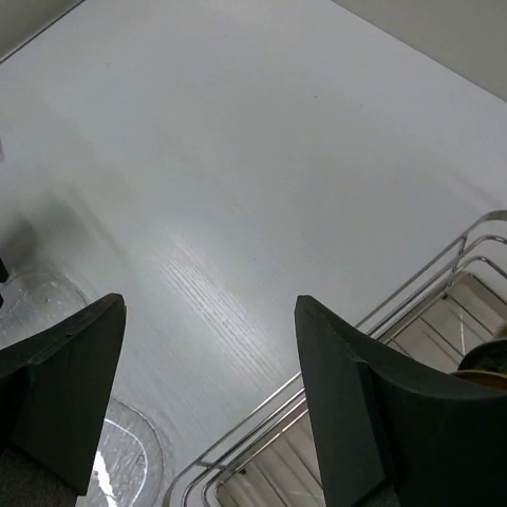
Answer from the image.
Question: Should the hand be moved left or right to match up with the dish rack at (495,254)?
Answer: Right.

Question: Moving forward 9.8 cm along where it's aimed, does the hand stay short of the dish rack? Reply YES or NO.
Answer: YES.

